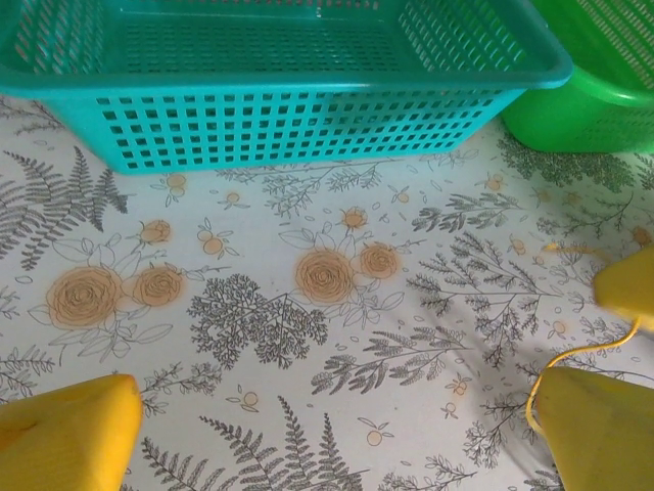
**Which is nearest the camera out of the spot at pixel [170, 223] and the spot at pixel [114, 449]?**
The spot at pixel [114, 449]

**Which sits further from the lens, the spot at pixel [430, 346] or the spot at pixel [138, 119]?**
The spot at pixel [430, 346]

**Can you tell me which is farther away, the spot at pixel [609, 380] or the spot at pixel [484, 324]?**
The spot at pixel [484, 324]

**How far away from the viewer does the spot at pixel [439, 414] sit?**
23.8 centimeters

